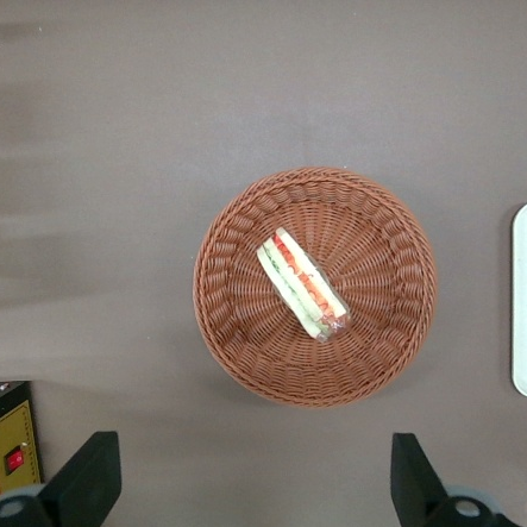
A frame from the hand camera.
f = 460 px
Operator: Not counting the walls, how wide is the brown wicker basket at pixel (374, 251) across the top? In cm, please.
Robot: Approximately 27.5 centimeters.
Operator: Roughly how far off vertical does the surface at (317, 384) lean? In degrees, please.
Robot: Approximately 37 degrees.
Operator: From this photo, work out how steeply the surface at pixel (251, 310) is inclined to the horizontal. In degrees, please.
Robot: Approximately 1 degree.
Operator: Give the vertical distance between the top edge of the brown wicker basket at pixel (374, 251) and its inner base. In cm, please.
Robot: Approximately 4.5 centimeters.
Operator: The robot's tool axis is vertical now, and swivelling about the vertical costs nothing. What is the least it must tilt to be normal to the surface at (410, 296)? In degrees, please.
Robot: Approximately 59 degrees.
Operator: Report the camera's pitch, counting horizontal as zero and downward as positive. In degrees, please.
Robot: Approximately 84 degrees.
